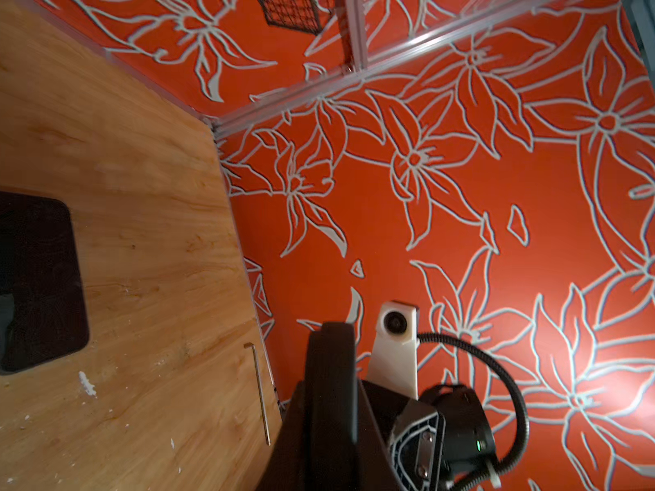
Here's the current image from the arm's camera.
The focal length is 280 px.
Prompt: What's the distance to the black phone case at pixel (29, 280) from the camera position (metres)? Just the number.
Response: 0.249

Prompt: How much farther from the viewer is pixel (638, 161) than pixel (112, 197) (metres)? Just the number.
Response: 0.211

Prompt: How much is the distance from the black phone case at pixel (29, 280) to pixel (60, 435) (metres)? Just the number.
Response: 0.136

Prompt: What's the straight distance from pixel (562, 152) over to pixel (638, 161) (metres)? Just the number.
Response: 0.137

